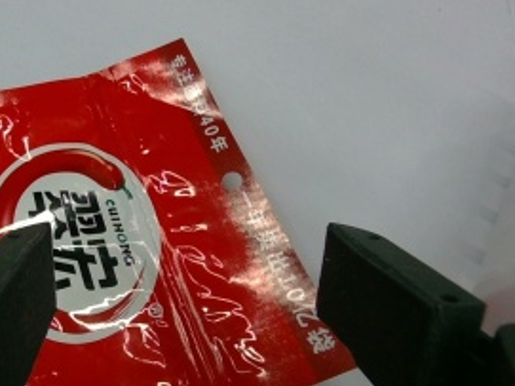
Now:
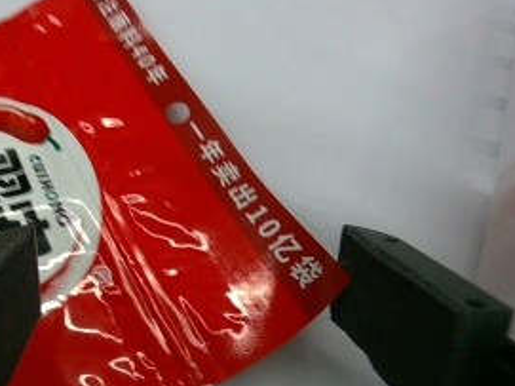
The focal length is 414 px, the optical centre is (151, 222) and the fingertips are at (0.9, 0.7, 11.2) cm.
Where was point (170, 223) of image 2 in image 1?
[216, 275]
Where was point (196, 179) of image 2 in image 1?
[241, 241]
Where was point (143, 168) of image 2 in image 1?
[198, 224]
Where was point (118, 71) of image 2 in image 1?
[186, 135]
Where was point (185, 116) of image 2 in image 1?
[238, 185]
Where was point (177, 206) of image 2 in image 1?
[223, 261]
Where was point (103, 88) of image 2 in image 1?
[172, 148]
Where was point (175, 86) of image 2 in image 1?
[233, 157]
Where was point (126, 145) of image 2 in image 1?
[186, 202]
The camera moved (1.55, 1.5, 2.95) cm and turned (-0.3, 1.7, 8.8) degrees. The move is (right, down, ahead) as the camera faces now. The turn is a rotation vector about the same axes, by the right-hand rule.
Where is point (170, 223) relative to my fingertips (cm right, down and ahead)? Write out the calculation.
In image 1: (216, 275)
Lens distortion: small
Without the rotation = (216, 275) rotated by (0.3, -1.7, -8.8) degrees = (211, 263)
Parallax in x = 211 − 170 = 41 px
Pixels from centre = 211 − 151 = 60 px
Depth = (focal length × move right − pixels from centre × move ahead) ÷ parallax = (414 × 1.55 − 60 × 2.95) ÷ 41 = (641.7 − 177) ÷ 41 = 464.7 ÷ 41 = 11.3 cm
Right of the camera = (x − centre x) × depth ÷ focal length = (170 − 151) × 11.3 ÷ 414 = 0.5 cm
Down from the camera = (y − centre y) × depth ÷ focal length = (223 − 222) × 11.3 ÷ 414 = 0.0 cm
From the fingertips = (right, down, depth) − fingertips = (0.5, 0.0, 11.3) − (0.9, 0.7, 11.2) = (-0.4, -0.7, 0.1) cm
If I closed now, would that point be between the fingertips? yes
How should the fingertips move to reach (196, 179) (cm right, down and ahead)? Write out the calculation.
In image 1: (241, 241)
Lens distortion: small
Without the rotation = (241, 241) rotated by (0.3, -1.7, -8.8) degrees = (230, 226)
Parallax in y = 226 − 179 = 47 px
Pixels from centre = 226 − 222 = 4 px
Depth = (focal length × move down − pixels from centre × move ahead) ÷ parallax = (414 × 1.5 − 4 × 2.95) ÷ 47 = (621 − 11.8) ÷ 47 = 609.2 ÷ 47 = 13.0 cm
Right of the camera = (x − centre x) × depth ÷ focal length = (196 − 151) × 13.0 ÷ 414 = 1.4 cm
Down from the camera = (y − centre y) × depth ÷ focal length = (179 − 222) × 13.0 ÷ 414 = -1.4 cm
From the fingertips = (right, down, depth) − fingertips = (1.4, -1.4, 13.0) − (0.9, 0.7, 11.2) = (0.5, -2.1, 1.8) cm
If I closed now, would that point be between the fingertips? no
